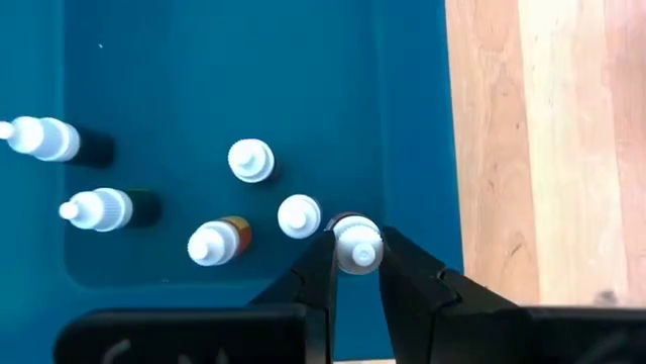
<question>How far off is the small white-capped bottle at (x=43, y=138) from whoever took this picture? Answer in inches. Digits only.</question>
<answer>5.2</answer>
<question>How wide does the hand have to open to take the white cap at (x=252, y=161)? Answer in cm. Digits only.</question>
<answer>1.8</answer>
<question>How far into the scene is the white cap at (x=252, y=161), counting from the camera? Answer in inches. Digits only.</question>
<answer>5.6</answer>
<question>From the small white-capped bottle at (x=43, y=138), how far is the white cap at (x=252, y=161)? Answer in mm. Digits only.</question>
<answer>87</answer>
